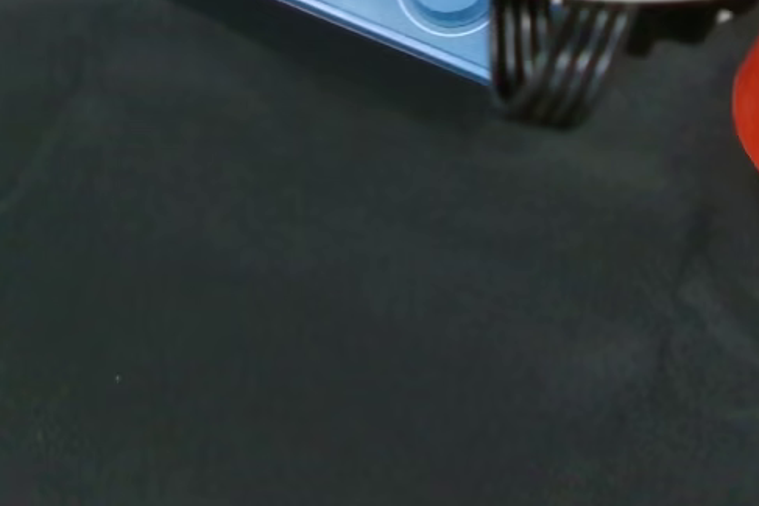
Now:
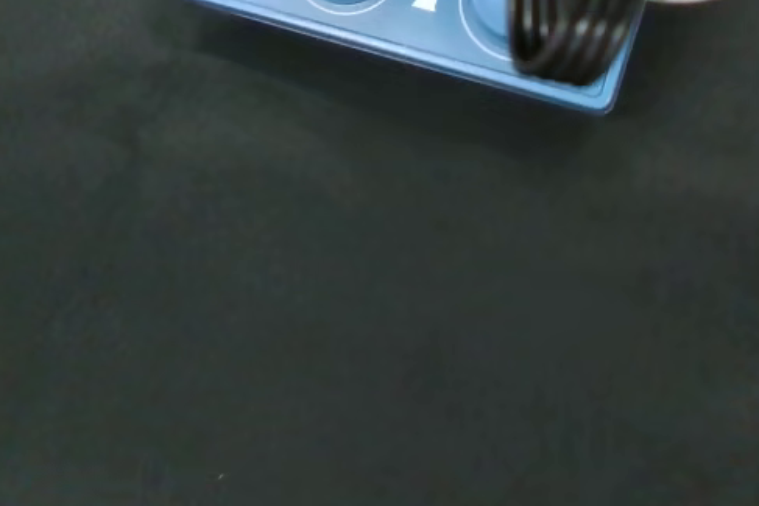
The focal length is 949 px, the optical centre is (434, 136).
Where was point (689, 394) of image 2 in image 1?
[553, 348]
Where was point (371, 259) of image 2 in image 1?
[286, 199]
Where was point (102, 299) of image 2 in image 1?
[31, 207]
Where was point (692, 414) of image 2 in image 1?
[553, 365]
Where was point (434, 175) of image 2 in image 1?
[354, 131]
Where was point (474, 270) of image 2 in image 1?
[378, 219]
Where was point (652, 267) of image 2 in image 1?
[537, 234]
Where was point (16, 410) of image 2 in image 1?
out of view
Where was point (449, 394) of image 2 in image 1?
[340, 325]
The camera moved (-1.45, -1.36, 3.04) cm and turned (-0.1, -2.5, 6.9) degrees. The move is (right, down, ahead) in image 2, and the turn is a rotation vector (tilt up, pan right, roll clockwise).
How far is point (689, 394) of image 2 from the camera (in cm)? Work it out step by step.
In image 1: (553, 348)
Lens distortion: small
Without the rotation = (553, 348) rotated by (0.1, 2.5, -6.9) degrees = (620, 329)
Parallax in x = 620 − 689 = -69 px
Pixels from centre = 620 − 434 = 186 px
Depth = (focal length × move right − pixels from centre × move ahead) / parallax = (949 × (-1.45) − 186 × 3.04) / (-69) = (-1376.05 − 565.44) / (-69) = -1941.49 / (-69) = 28.1 cm
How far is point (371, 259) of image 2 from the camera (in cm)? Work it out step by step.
In image 1: (286, 199)
Lens distortion: small
Without the rotation = (286, 199) rotated by (0.1, 2.5, -6.9) degrees = (337, 212)
Parallax in y = 212 − 259 = -47 px
Pixels from centre = 212 − 136 = 76 px
Depth = (focal length × move down − pixels from centre × move ahead) / parallax = (949 × (-1.36) − 76 × 3.04) / (-47) = (-1290.64 − 231.04) / (-47) = -1521.68 / (-47) = 32.4 cm
